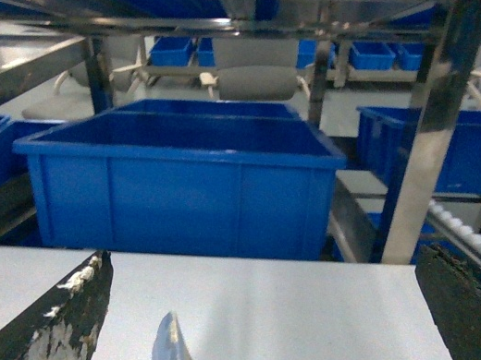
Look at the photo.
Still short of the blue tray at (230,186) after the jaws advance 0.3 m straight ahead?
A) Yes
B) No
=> A
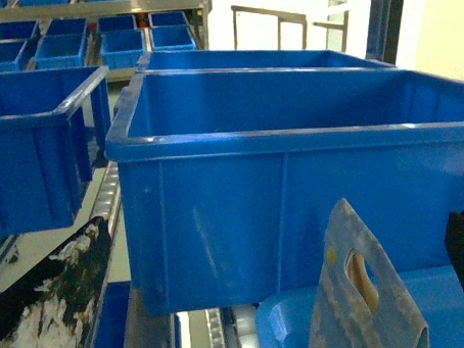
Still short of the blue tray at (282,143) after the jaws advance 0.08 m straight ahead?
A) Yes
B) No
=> A
